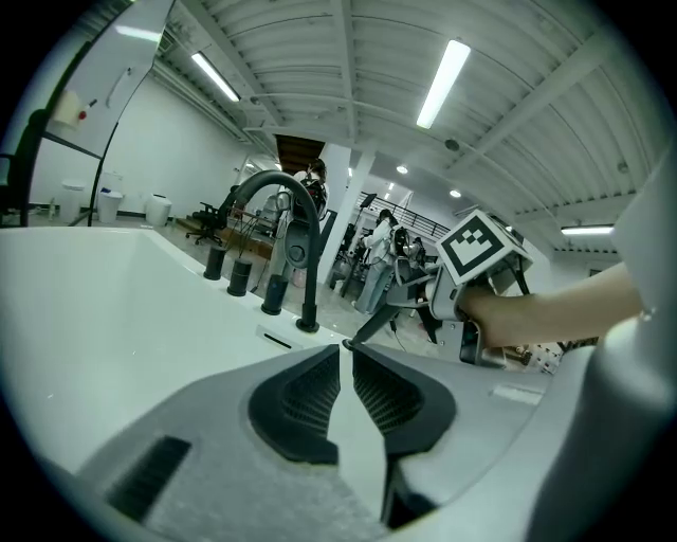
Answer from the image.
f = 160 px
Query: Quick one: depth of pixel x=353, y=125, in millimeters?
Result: approximately 2133 millimeters
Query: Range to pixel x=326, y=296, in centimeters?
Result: approximately 225.3 centimeters
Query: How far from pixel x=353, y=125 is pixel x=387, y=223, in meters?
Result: approximately 1.816 meters
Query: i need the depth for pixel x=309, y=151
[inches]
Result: approximately 128.9 inches
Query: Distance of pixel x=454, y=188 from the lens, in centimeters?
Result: approximately 260.7 centimeters
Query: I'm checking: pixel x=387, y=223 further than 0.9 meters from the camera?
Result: yes
